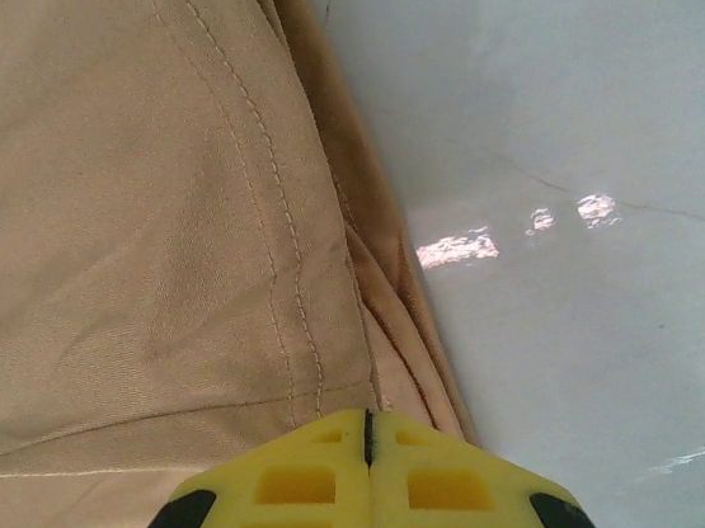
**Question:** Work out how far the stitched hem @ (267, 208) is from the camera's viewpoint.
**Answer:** ~5.0 inches.

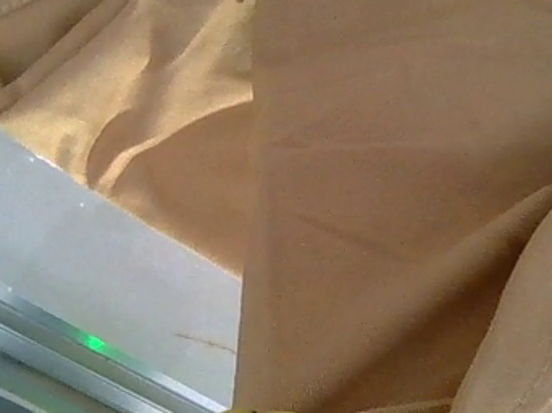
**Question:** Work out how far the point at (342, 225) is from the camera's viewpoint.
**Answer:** ~6.8 inches.

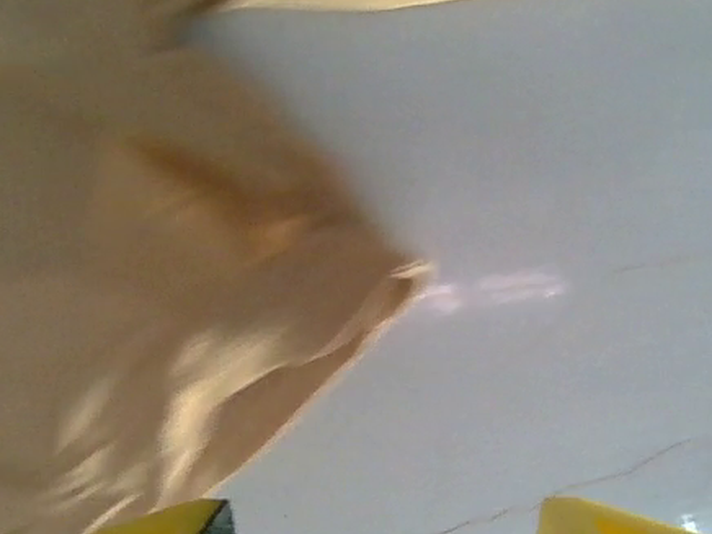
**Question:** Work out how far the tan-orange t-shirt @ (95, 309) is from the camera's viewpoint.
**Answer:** ~5.2 inches.

